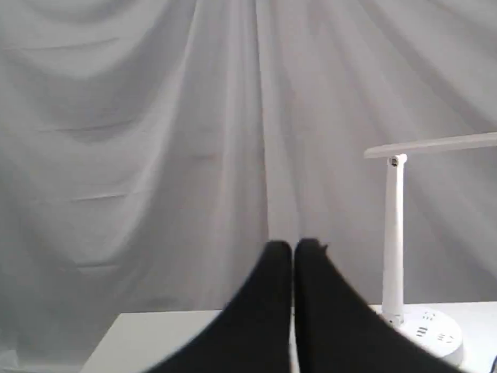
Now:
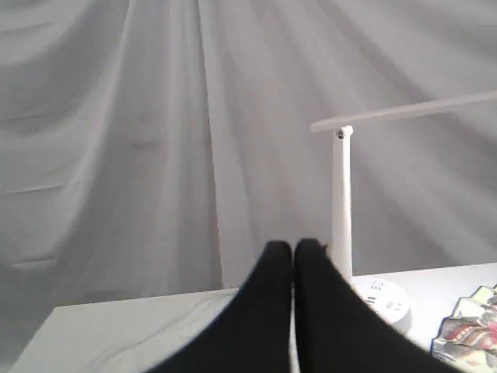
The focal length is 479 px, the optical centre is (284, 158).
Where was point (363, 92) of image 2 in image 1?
[419, 113]
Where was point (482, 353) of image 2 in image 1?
out of view
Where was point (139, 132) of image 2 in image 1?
[197, 146]
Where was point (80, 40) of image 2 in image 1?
[147, 58]
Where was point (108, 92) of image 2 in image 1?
[170, 107]
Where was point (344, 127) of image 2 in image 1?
[398, 155]
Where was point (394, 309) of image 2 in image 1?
[445, 342]
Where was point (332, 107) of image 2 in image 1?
[386, 130]
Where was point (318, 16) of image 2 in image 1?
[376, 37]
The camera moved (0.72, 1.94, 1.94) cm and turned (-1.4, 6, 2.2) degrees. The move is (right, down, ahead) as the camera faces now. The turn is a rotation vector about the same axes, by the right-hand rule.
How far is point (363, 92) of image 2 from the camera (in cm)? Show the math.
In image 1: (419, 113)
Lens distortion: small
With the camera's turn undone = (419, 113) rotated by (1.4, -6, -2.2) degrees = (365, 98)
Disparity in y = 98 − 92 = 6 px, too small to triangulate
Depth by eye ≈ 158.2 cm
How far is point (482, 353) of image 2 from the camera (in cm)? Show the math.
In image 1: out of view, so can't triangulate
Depth by eye ≈ 67.2 cm
